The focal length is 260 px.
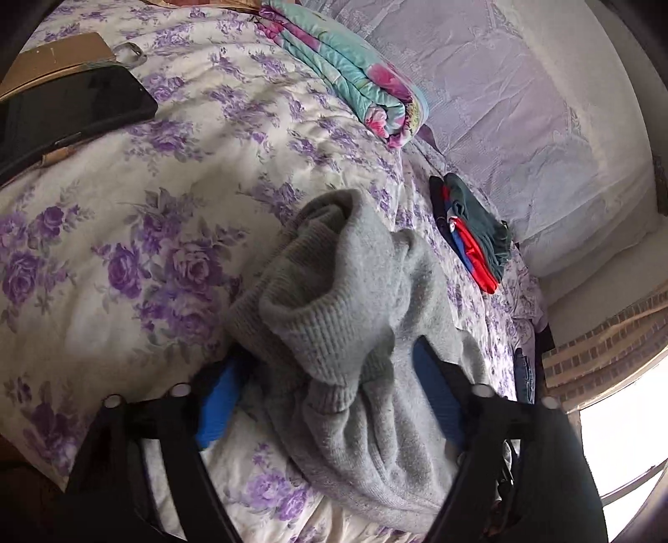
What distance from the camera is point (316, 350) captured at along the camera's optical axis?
7.7 centimetres

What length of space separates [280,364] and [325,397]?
0.022 meters

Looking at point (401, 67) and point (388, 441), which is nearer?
point (388, 441)

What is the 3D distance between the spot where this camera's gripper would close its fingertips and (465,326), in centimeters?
33.0

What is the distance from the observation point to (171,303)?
0.299 ft

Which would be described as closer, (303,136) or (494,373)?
(303,136)

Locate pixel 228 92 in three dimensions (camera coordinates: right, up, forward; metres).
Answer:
(-0.096, 0.169, 0.181)

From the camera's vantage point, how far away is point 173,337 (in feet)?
0.282

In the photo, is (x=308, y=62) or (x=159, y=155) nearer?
(x=159, y=155)

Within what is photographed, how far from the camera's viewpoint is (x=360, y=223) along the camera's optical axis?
102 millimetres

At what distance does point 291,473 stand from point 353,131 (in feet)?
1.348

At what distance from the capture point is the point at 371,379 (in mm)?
95

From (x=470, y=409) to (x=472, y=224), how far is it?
52.1 cm

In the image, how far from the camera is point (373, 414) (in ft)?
0.303

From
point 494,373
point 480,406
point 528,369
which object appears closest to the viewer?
point 480,406

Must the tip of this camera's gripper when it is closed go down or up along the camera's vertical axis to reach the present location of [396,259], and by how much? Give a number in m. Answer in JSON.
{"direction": "up", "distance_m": 0.042}

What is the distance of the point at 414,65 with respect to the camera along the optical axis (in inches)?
23.46

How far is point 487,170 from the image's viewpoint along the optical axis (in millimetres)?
732

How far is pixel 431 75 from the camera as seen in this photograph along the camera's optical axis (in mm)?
604

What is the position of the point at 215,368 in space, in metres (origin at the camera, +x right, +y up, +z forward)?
(-0.042, -0.034, 0.082)

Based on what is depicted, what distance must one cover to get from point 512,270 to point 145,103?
1107 mm

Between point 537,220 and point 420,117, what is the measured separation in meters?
0.666

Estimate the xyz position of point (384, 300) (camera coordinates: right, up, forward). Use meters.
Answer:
(0.021, -0.011, 0.102)

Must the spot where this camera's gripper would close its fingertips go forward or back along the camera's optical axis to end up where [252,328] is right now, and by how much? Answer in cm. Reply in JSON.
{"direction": "back", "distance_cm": 3.8}

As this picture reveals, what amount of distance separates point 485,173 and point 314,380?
94.0 centimetres

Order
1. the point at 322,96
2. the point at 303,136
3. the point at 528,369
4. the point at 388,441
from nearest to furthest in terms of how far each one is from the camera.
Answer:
the point at 388,441
the point at 303,136
the point at 322,96
the point at 528,369

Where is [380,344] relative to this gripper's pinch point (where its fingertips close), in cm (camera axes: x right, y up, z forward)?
(1.9, 0.7, -3.4)
